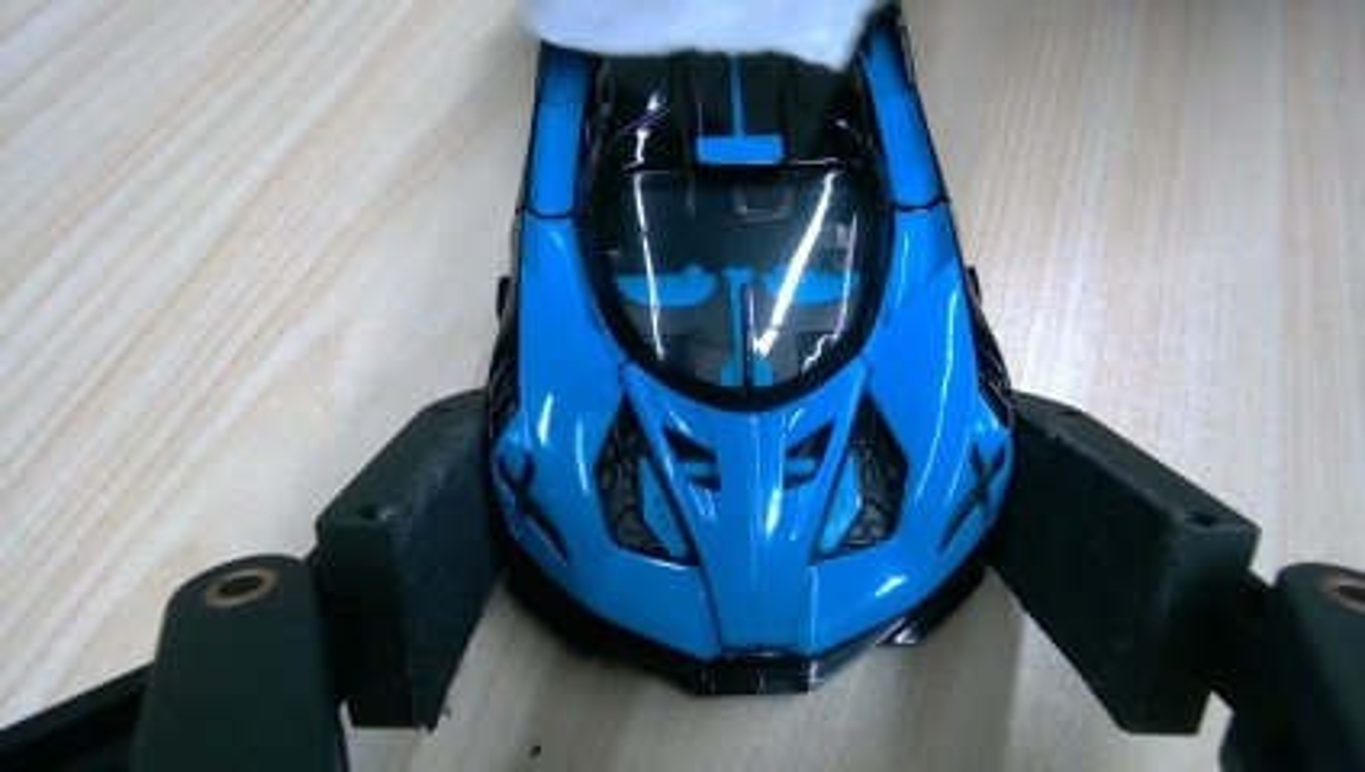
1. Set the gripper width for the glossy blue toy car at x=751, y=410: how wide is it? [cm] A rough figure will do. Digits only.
6
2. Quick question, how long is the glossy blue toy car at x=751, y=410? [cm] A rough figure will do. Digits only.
9
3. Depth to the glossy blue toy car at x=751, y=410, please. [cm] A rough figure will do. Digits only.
8
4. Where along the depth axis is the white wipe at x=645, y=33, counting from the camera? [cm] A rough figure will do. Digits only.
10
